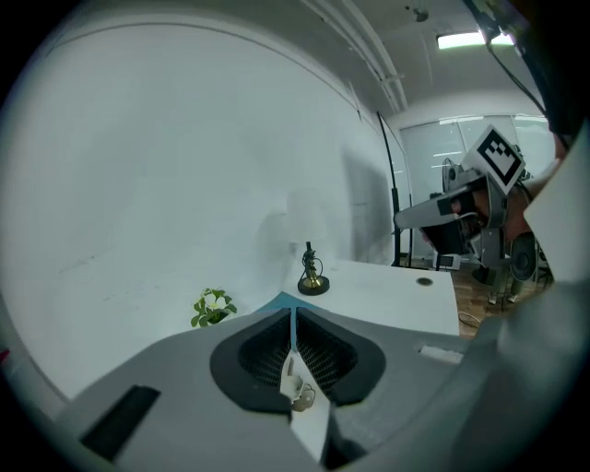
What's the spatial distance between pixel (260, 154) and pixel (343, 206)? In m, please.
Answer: 0.637 meters
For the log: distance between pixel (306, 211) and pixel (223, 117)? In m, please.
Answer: 0.476 meters
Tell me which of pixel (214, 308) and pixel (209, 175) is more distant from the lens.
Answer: Pixel (209, 175)
